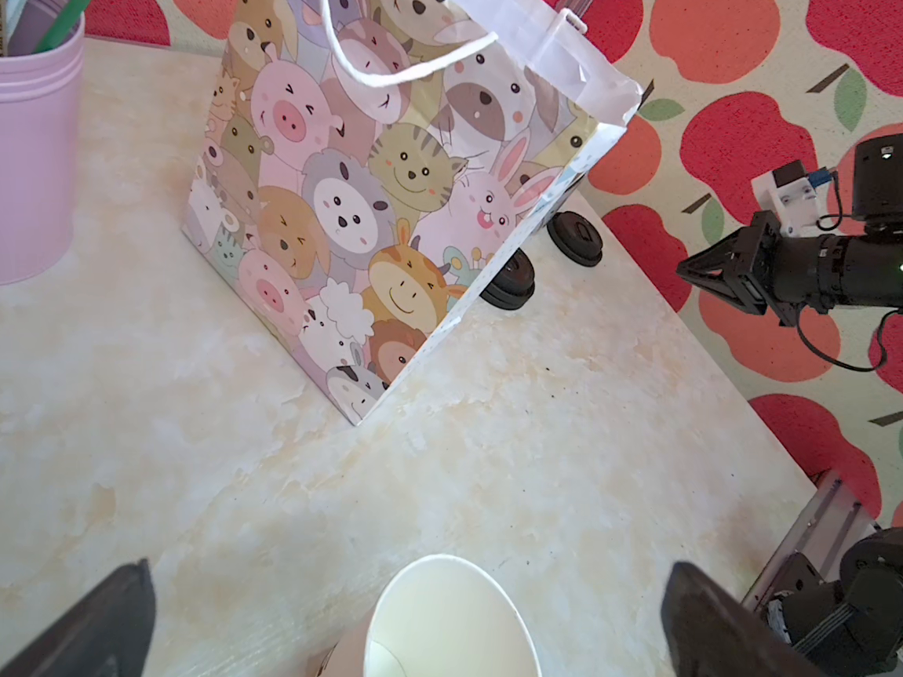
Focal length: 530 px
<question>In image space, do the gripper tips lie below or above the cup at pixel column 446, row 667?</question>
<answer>Above</answer>
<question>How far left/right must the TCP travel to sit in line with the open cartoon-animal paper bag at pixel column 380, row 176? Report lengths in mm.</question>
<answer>Left 11 mm</answer>
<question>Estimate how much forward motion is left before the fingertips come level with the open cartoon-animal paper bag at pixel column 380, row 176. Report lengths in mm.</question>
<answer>Around 236 mm</answer>
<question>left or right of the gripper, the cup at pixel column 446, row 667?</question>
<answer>Right</answer>
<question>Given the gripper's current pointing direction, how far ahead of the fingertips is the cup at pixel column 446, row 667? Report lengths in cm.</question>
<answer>Around 11.7 cm</answer>
